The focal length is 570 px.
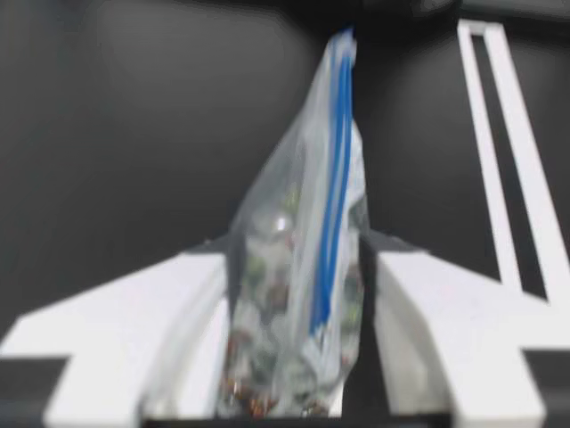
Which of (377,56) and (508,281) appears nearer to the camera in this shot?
(508,281)

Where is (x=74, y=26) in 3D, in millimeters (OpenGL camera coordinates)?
(-200, 162, -497)

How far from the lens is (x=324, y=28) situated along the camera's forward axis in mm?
521

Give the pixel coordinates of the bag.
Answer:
(303, 267)

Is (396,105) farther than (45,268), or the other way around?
(396,105)

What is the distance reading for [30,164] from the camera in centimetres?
37.8

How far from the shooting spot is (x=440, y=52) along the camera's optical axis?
50.9 cm

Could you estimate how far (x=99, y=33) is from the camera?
1.611 feet

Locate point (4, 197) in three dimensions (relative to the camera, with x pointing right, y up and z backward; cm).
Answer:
(-18.8, 0.8, -35.6)

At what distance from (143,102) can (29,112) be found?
0.081 meters

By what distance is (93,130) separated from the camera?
40.4 cm

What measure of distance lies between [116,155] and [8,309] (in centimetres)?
12.8

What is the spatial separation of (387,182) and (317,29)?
196mm

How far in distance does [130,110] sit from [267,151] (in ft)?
0.361

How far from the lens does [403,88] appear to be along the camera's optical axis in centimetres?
46.6

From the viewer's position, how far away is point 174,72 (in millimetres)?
457

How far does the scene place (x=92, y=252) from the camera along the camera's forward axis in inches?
13.15
